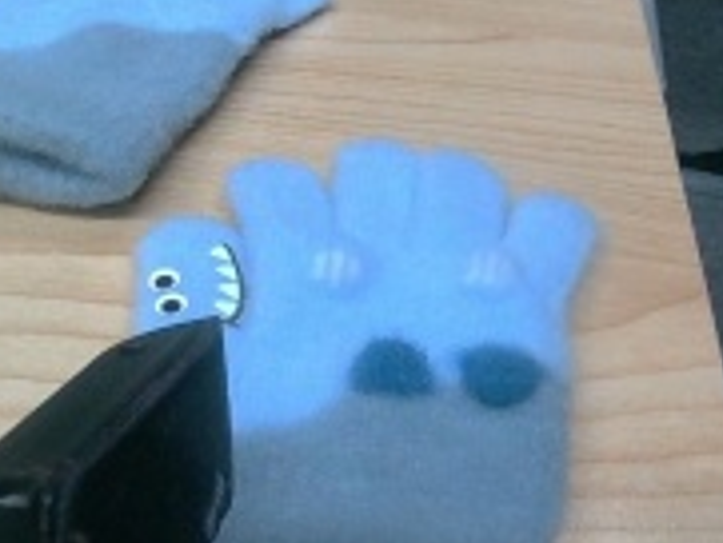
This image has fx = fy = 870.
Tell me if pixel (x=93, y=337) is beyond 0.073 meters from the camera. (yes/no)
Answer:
Yes.
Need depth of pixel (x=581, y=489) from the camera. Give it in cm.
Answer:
13.9
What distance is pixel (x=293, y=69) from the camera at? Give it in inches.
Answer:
9.2
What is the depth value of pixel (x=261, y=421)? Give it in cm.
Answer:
13.7
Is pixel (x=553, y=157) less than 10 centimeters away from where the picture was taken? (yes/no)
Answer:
No.
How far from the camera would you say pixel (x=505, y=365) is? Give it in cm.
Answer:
14.3
